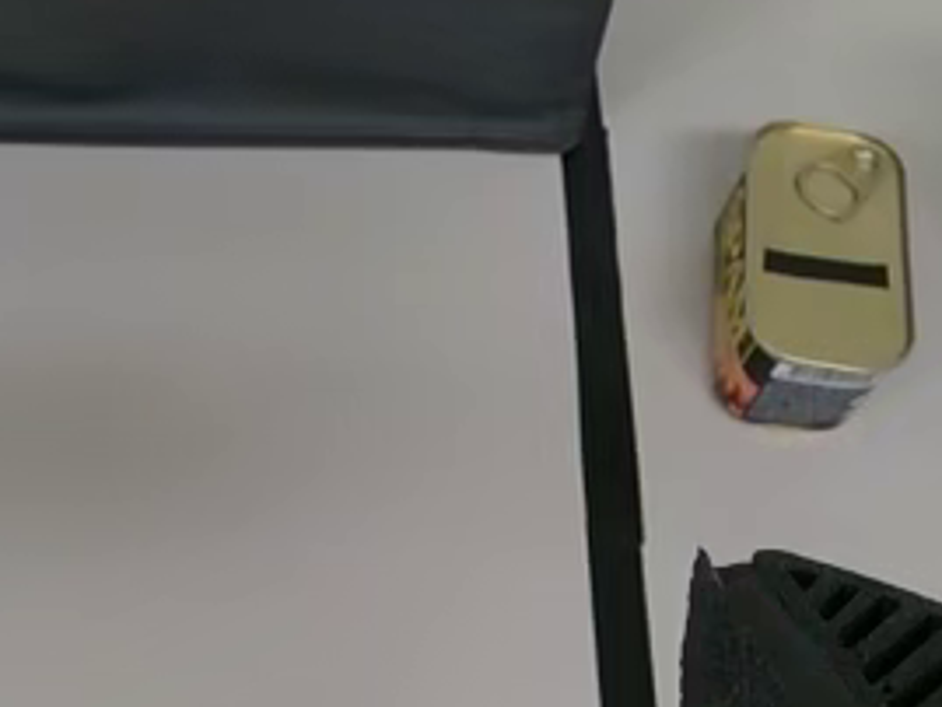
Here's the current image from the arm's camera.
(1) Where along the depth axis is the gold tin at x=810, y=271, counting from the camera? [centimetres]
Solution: about 46.3 centimetres
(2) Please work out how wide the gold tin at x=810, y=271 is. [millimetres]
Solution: about 62 millimetres
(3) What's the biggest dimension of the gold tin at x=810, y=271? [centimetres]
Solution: about 10.7 centimetres
